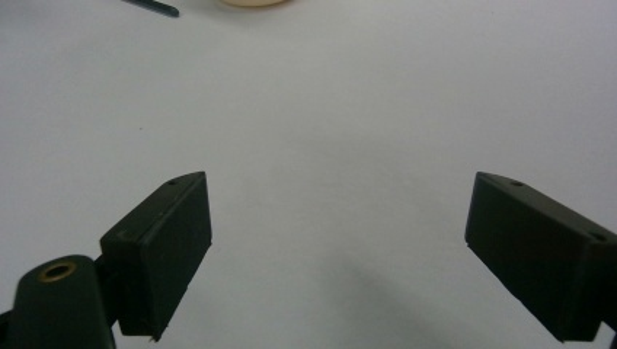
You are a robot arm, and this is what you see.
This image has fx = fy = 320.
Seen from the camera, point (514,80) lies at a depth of 215 mm.
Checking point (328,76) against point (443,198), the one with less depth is point (443,198).
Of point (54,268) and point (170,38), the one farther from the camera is point (170,38).
